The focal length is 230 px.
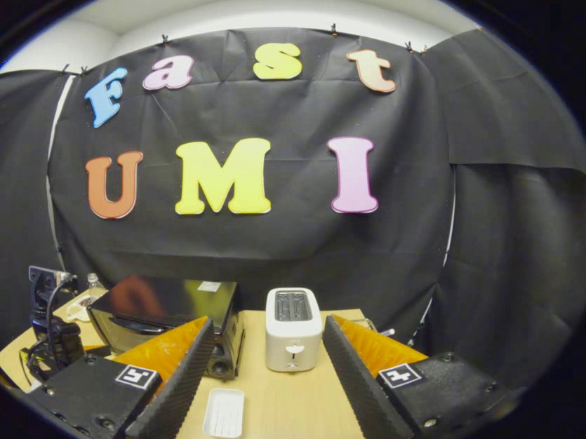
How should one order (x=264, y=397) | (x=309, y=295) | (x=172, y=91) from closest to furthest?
(x=264, y=397) → (x=309, y=295) → (x=172, y=91)

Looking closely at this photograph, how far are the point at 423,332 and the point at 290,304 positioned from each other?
0.836 m

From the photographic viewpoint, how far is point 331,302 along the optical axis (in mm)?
814

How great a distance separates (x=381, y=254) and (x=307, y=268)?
29.2 cm

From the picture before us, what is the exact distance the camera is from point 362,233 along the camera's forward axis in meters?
0.793

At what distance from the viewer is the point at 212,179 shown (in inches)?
29.55

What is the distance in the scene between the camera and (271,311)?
462 mm

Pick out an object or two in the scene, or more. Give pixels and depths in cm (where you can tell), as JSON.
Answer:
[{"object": "table", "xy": [294, 410]}, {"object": "oven", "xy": [166, 311], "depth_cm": 37.8}, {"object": "white tray", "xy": [224, 412]}]

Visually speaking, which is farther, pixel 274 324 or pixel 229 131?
pixel 229 131

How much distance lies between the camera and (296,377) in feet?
1.331

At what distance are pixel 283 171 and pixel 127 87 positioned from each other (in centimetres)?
89.0

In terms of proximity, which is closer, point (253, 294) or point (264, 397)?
point (264, 397)

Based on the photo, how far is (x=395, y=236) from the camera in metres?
0.805

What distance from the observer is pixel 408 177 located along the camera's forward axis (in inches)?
30.81

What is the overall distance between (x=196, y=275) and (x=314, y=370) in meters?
0.569

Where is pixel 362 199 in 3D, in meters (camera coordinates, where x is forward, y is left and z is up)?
(0.777, -0.249, 0.082)

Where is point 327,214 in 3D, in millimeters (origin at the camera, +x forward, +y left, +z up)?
(775, -120, 19)

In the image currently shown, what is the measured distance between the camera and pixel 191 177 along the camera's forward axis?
745 mm
